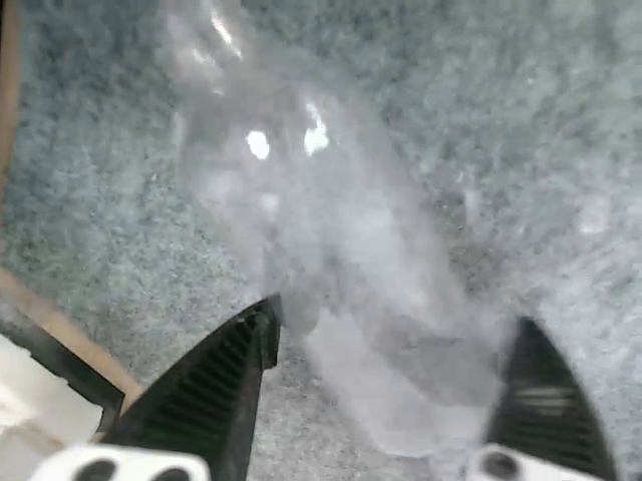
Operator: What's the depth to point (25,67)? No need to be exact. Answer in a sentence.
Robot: In this image, the depth of point (25,67) is roughly 11 cm.
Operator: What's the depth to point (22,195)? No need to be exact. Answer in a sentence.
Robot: In this image, the depth of point (22,195) is roughly 13 cm.
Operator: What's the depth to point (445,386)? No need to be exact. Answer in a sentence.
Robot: In this image, the depth of point (445,386) is roughly 15 cm.
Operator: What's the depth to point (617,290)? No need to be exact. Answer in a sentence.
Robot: In this image, the depth of point (617,290) is roughly 13 cm.
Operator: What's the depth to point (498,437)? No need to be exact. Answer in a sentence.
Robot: In this image, the depth of point (498,437) is roughly 8 cm.
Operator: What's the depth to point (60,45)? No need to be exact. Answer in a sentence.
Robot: In this image, the depth of point (60,45) is roughly 11 cm.
